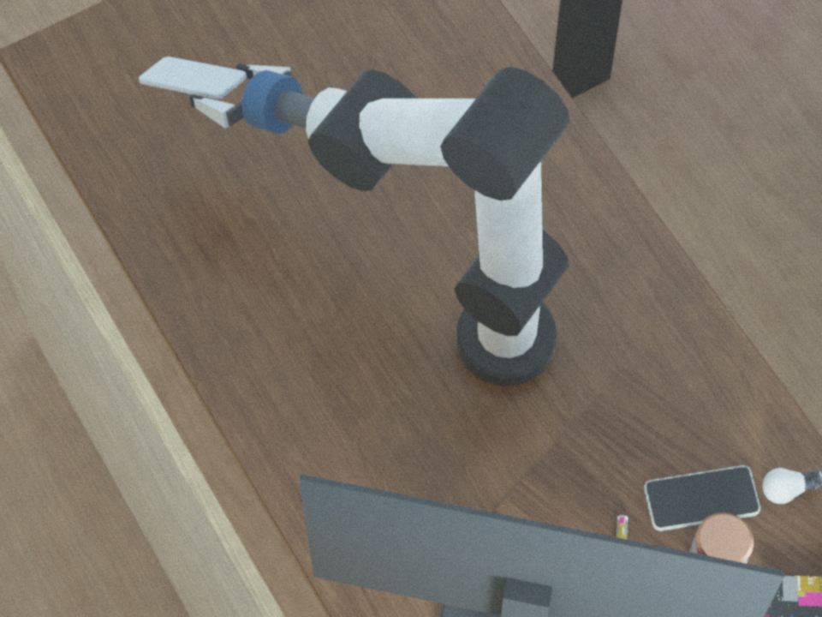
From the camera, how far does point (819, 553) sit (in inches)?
105.10

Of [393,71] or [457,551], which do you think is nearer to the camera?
[457,551]

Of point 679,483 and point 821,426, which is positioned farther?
point 821,426

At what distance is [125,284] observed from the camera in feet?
12.702

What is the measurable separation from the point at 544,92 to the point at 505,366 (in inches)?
22.06

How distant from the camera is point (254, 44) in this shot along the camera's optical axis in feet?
9.964

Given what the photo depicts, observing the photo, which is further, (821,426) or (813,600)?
(821,426)

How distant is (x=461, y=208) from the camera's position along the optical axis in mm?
2909

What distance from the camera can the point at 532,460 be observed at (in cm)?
273.2

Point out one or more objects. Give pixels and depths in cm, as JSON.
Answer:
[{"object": "phone", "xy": [193, 77], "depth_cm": 273.9}]

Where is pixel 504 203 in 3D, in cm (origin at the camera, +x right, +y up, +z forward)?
(11.3, 12.6, 239.6)

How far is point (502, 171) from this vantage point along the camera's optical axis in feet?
7.495

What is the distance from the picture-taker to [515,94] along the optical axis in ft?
7.544

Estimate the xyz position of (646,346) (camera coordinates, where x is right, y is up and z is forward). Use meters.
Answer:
(0.332, -0.054, 2.808)

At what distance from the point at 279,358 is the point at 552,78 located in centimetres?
61.4

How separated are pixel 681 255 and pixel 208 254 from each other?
0.683m

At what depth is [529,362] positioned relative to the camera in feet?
9.053

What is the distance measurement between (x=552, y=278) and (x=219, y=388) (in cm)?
50.8
